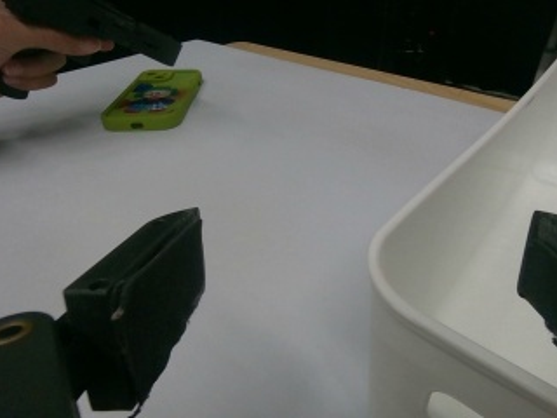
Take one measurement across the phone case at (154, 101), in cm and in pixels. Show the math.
Real size ~ 8.5 cm
Edge pixels: (112, 101), (192, 101)
Size in the image = 192 - 112 = 80 px
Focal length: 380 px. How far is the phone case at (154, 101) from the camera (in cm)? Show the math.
Distance = focal length * real size / size in the image = 380 * 8.5 / 80 = 40.4 cm
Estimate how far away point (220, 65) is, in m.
0.533
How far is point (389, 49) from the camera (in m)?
1.564
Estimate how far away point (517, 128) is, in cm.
18.7
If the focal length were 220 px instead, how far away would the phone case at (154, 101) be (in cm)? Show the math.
Distance = focal length * real size / size in the image = 220 * 8.5 / 80 = 23.4 cm
